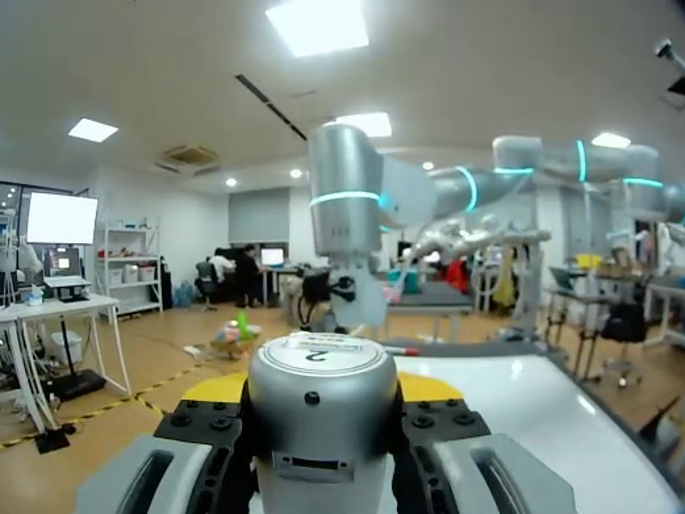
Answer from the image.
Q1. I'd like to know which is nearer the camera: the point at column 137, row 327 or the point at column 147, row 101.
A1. the point at column 147, row 101

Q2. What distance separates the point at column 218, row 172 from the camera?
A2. 4.39 metres

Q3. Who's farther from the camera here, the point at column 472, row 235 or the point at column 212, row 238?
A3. the point at column 212, row 238

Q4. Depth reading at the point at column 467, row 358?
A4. 0.67 metres

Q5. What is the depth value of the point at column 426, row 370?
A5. 0.62 metres

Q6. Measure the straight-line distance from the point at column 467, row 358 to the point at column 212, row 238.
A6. 5.63 metres

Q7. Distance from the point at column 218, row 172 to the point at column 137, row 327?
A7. 2.92 metres

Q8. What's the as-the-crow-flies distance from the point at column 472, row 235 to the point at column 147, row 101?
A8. 3.16 metres

